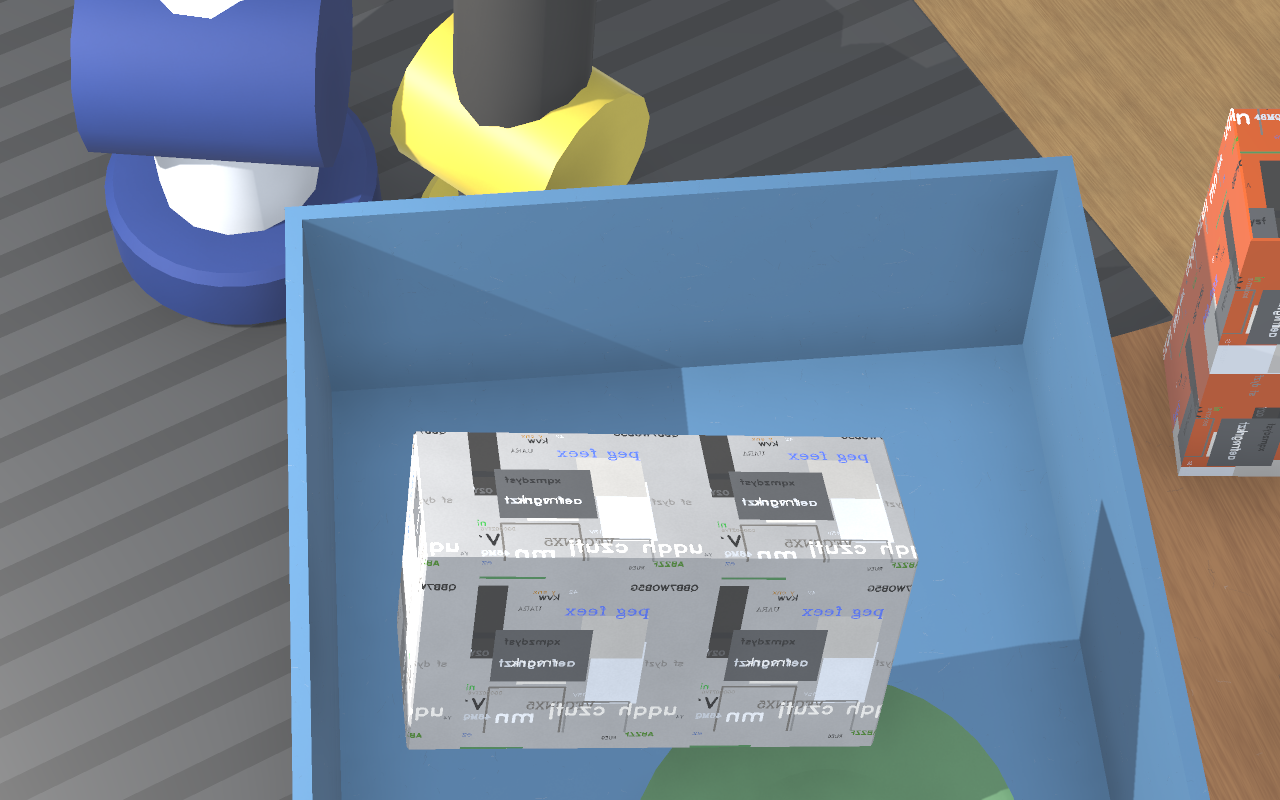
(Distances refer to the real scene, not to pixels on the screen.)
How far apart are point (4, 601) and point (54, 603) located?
0.020 m

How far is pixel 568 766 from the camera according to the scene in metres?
1.036

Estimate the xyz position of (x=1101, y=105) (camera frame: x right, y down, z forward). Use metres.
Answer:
(0.390, -0.249, 2.318)

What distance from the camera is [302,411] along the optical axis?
0.984 meters

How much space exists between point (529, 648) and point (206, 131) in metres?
0.266

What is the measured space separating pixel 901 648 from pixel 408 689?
21.6 cm

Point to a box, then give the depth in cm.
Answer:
[649, 590], 91.6 cm

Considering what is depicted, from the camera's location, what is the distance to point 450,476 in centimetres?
92.6

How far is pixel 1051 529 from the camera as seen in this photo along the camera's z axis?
3.586 feet

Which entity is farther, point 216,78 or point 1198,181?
point 1198,181

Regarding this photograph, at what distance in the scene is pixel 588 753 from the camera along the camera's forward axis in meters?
1.039

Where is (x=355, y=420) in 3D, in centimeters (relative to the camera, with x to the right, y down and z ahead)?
(-11.6, 0.8, 112.2)

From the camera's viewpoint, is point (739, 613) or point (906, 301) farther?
point (906, 301)

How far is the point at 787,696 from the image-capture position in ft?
3.140

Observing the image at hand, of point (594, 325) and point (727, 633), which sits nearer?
point (727, 633)

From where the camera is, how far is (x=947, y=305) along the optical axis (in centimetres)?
111.4

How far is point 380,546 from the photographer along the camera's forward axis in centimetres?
108.9

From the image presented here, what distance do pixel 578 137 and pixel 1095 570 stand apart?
0.836ft
